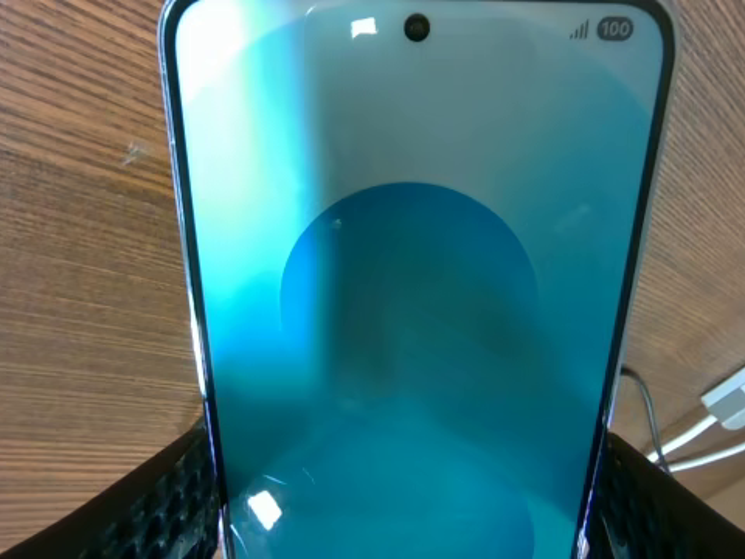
- What is the fingertip distance to the phone at (x=415, y=140) in mm? Spell it out.
- fifty-nine millimetres
